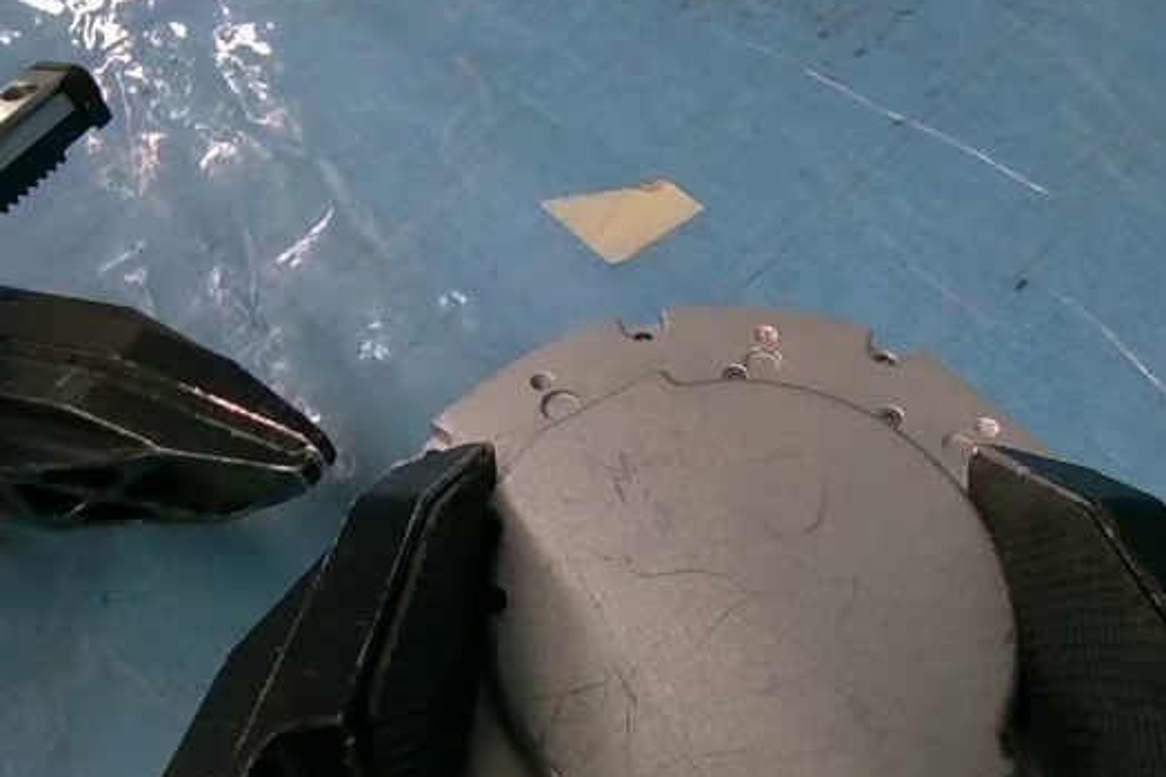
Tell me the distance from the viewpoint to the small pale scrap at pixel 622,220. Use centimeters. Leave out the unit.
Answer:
19.3
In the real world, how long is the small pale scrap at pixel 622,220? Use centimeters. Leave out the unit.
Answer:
2.8
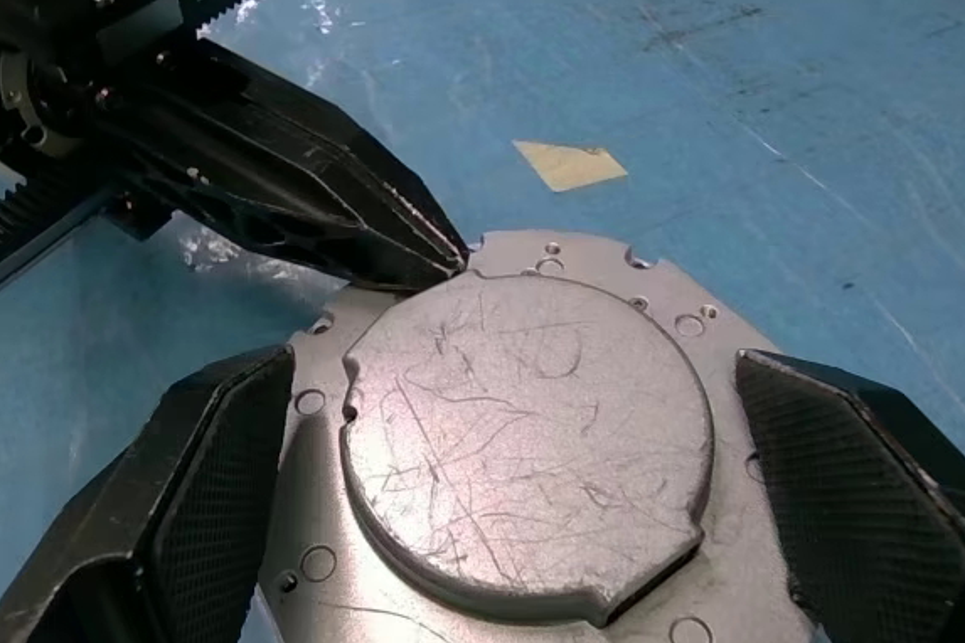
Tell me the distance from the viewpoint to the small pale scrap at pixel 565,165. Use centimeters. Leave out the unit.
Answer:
20.4
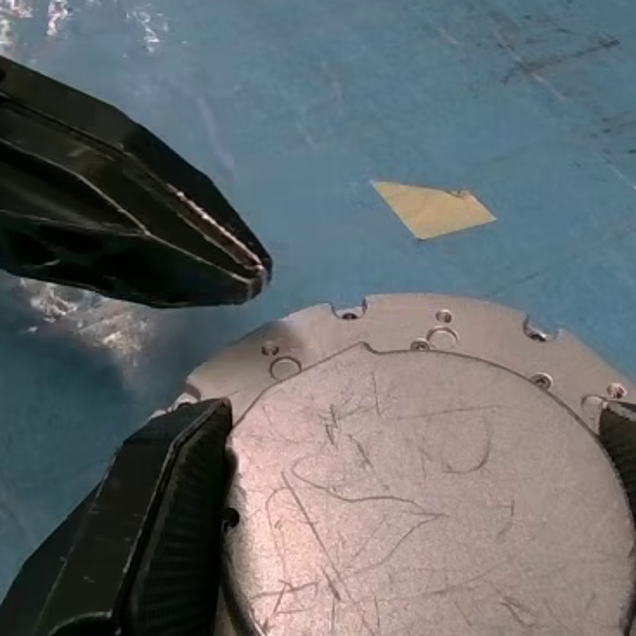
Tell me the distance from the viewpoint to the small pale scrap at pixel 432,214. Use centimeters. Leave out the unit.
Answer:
19.2
